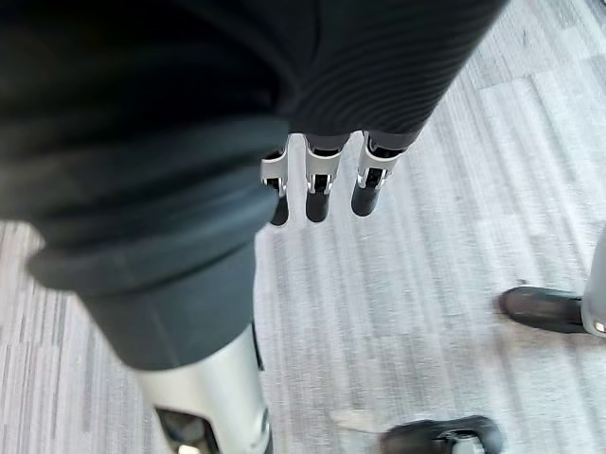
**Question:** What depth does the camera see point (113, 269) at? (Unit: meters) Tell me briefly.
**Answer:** Point (113, 269) sits 0.059 meters from the camera.

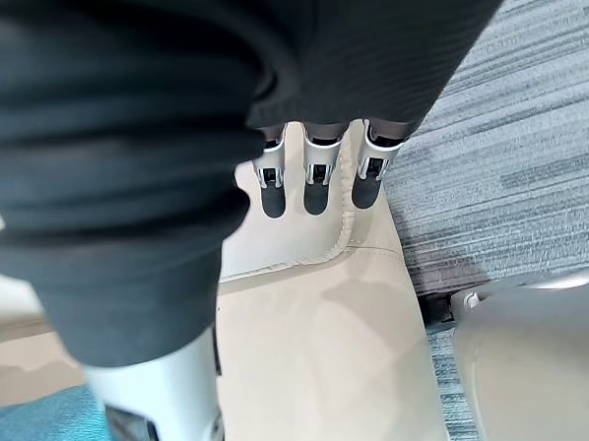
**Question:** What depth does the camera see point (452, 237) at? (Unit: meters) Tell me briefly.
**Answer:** Point (452, 237) sits 0.556 meters from the camera.

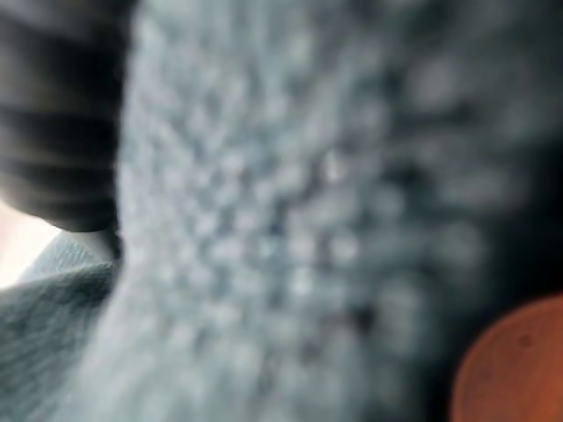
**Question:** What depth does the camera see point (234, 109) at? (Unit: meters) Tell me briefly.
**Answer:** Point (234, 109) sits 0.042 meters from the camera.

